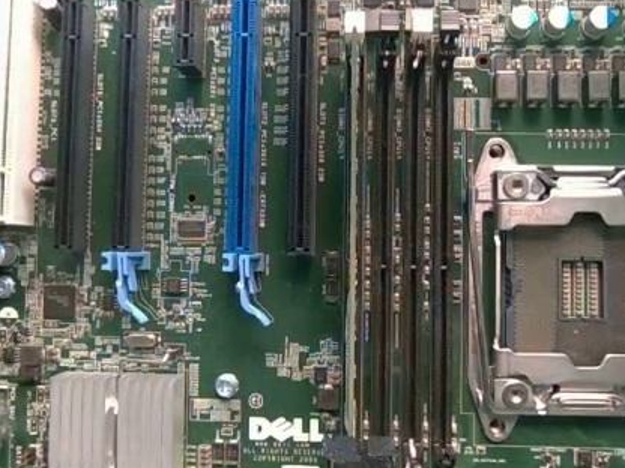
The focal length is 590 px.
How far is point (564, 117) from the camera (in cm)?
20.7
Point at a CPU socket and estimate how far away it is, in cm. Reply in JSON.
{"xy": [579, 285], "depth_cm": 20.1}
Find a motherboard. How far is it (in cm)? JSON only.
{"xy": [322, 177], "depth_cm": 21.0}
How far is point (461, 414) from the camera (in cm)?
20.2
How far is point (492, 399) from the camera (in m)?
0.199
